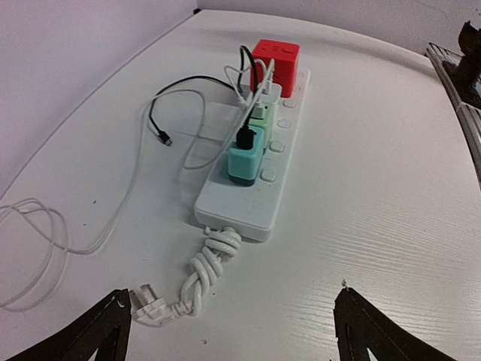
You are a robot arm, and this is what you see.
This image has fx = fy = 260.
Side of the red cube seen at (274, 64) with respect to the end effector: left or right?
right
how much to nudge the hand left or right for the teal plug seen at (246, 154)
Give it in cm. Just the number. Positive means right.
+1.2
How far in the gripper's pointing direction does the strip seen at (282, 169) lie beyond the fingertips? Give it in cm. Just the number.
18.5
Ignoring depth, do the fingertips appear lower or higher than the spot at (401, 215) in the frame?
lower
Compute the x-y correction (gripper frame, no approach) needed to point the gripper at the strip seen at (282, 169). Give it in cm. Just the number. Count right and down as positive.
[+5.2, +2.1]
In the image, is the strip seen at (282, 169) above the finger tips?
yes
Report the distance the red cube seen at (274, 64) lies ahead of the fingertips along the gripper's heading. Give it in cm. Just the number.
27.7
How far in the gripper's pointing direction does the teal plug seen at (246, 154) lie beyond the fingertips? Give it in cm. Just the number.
15.1
